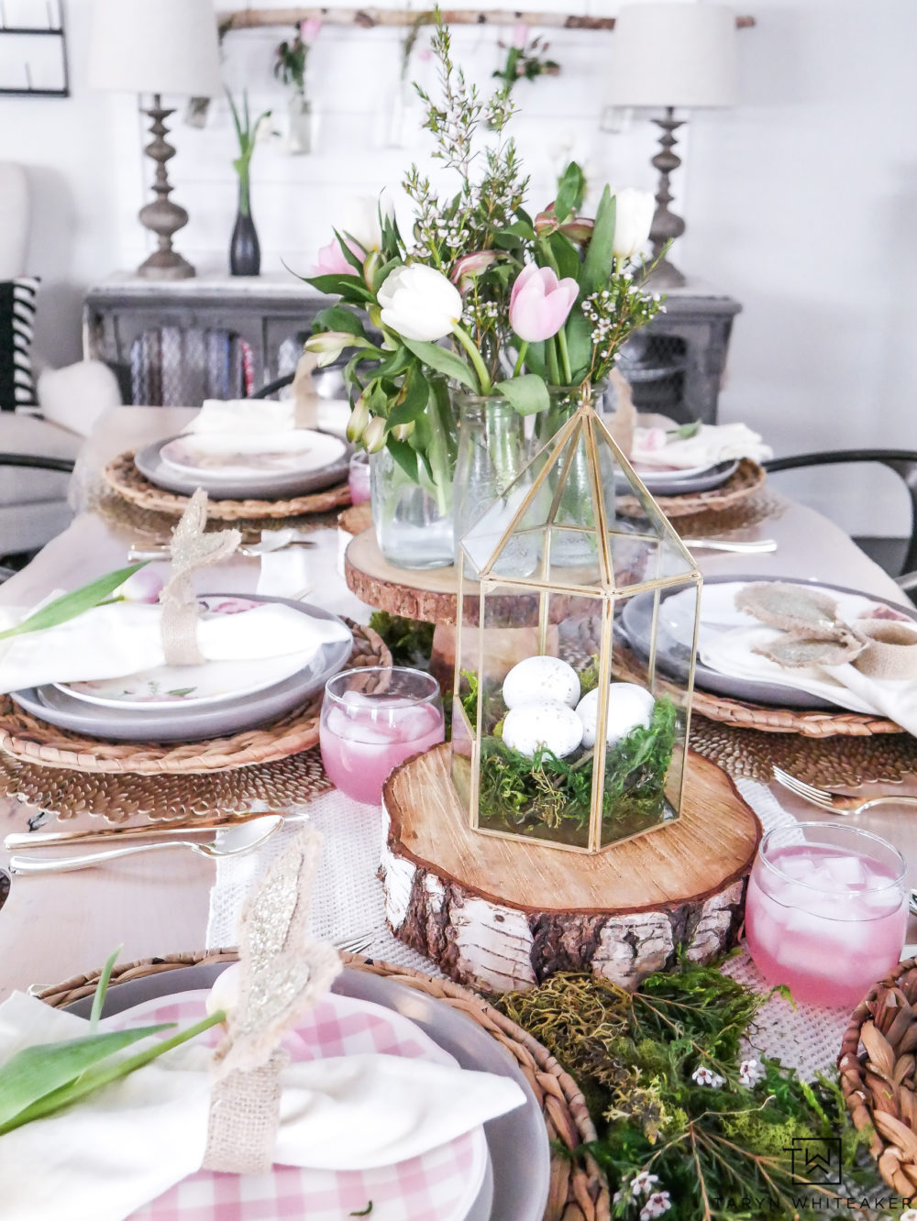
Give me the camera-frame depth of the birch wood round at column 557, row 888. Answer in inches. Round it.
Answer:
44 in.
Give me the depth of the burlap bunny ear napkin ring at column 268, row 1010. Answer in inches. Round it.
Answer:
35 in.
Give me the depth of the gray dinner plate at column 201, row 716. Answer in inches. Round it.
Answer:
53 in.
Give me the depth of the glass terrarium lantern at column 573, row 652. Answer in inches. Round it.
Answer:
50 in.
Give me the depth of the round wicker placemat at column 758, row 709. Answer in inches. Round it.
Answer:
56 in.
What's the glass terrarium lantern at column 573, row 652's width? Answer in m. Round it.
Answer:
0.17 m.
